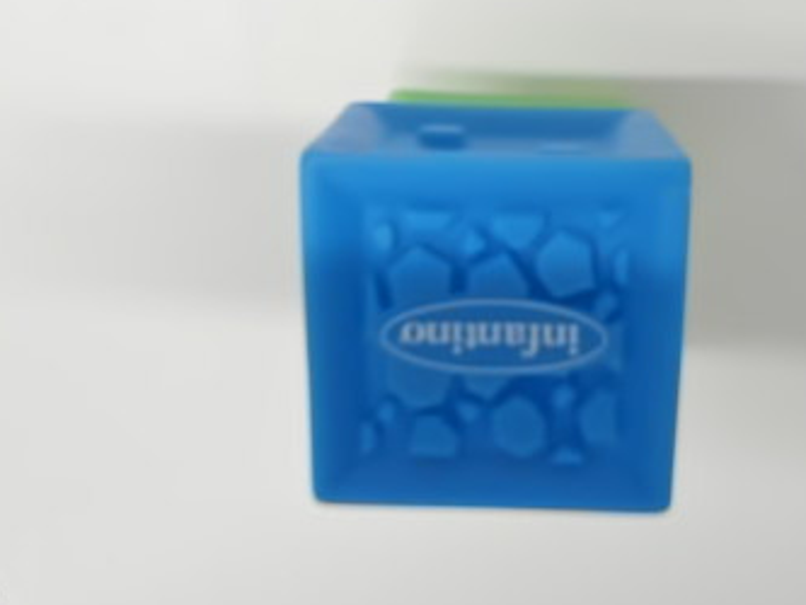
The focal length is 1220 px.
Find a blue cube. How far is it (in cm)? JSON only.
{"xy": [497, 250], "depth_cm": 17.0}
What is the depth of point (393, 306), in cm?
17.2
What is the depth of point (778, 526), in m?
0.296
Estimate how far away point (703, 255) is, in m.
0.277
